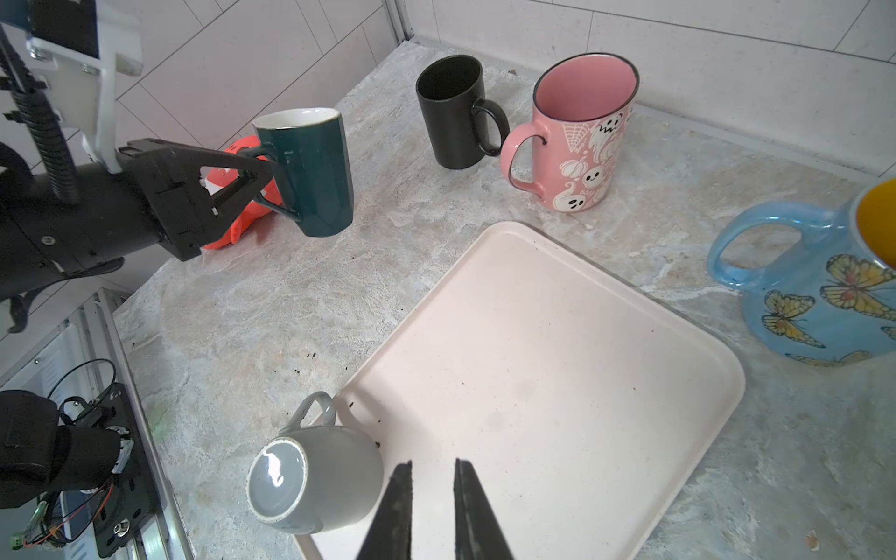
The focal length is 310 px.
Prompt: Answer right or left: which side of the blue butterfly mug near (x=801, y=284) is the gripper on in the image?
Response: left

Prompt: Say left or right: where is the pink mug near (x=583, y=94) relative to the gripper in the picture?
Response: right

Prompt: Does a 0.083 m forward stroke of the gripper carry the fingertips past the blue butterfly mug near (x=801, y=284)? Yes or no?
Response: No.

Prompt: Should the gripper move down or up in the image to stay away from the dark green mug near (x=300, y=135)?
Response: down

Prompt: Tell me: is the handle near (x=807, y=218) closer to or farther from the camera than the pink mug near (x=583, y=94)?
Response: closer

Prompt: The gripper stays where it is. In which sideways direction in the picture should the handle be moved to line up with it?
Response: left

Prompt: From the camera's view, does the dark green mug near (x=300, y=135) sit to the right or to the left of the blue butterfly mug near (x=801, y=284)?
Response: left

